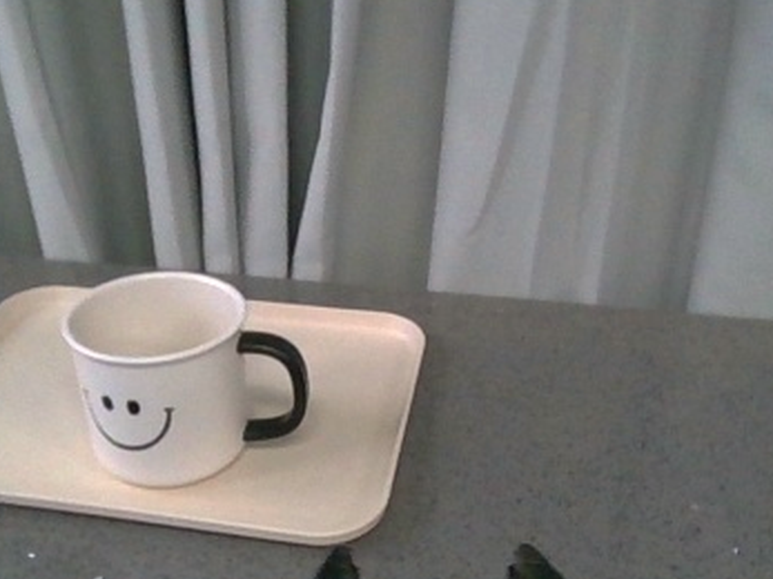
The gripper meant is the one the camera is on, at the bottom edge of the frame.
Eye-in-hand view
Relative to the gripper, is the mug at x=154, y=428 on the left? yep
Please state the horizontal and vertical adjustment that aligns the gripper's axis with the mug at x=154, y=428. 4.5 in left, then 7.1 in down
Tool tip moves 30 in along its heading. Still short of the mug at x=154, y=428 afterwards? nope
